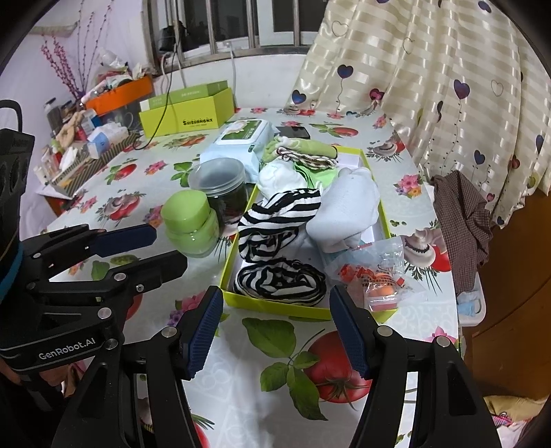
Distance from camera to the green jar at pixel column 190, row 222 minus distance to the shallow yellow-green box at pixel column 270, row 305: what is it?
2.6 centimetres
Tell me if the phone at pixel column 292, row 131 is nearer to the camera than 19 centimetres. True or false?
False
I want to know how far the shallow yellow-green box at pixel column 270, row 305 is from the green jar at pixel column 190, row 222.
10.6 centimetres
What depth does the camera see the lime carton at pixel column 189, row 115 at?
48.6 centimetres
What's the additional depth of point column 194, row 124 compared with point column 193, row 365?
44.1 centimetres
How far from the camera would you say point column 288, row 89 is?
54.5 centimetres
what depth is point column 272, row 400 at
13.0 centimetres
